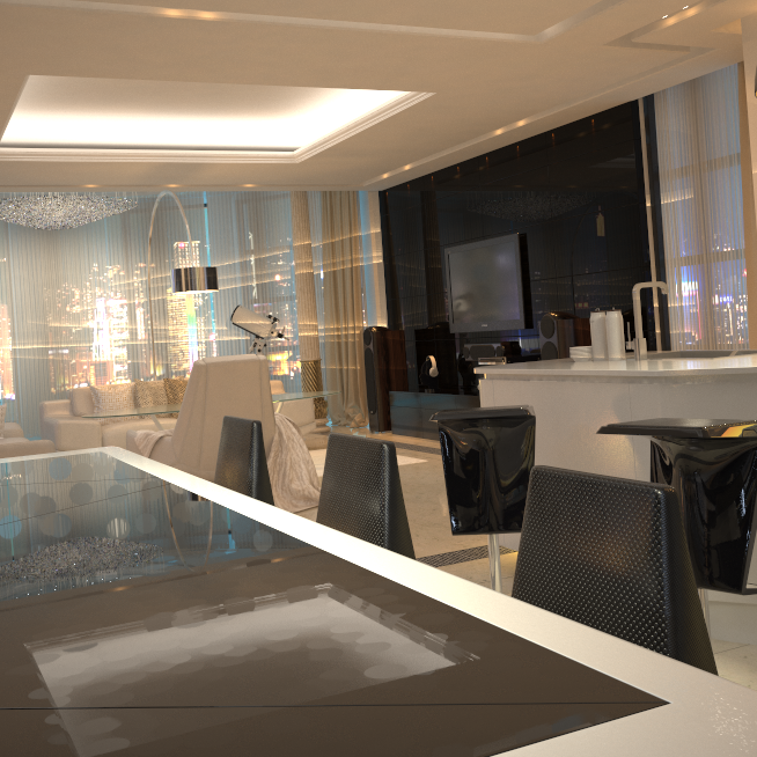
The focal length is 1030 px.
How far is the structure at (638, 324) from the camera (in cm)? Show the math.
Edges: (643, 282), (643, 357)
True size ≈ 30.4 cm
Apparent size = 357 − 282 = 75 px
Depth = focal length × true size ÷ apparent size = 1030 × 30.4 ÷ 75 = 417.5 cm
